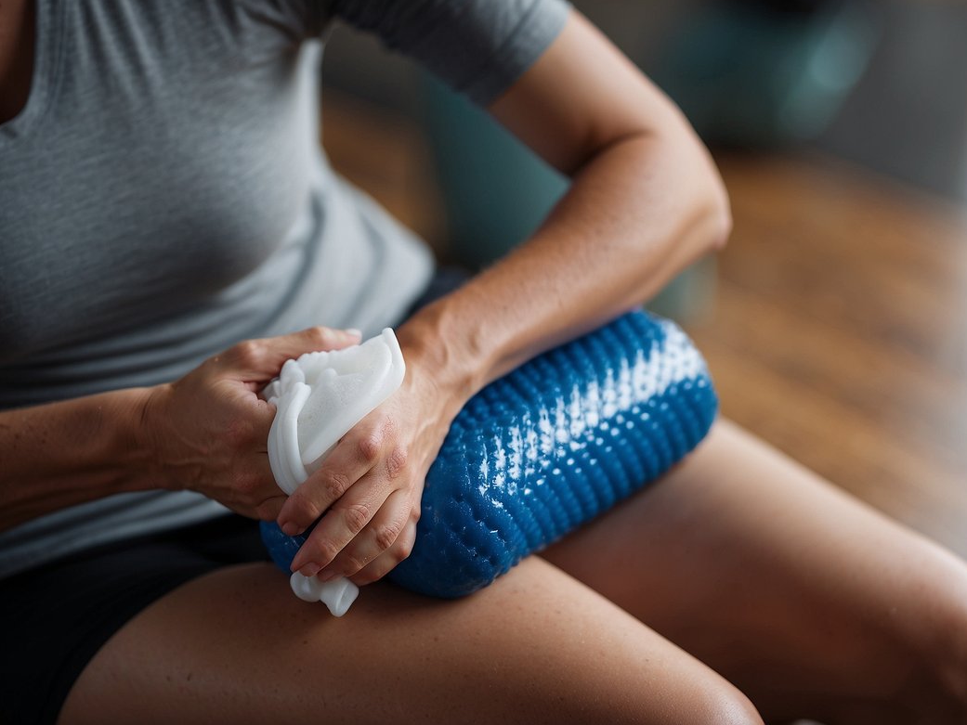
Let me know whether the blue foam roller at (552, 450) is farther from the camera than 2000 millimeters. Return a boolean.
False
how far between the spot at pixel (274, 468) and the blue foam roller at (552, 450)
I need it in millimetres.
172
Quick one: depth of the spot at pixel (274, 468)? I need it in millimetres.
919
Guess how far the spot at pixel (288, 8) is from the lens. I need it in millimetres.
1043
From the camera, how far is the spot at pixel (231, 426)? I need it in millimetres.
932
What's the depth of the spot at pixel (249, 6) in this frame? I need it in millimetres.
1027
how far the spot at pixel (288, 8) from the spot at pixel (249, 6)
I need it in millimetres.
27
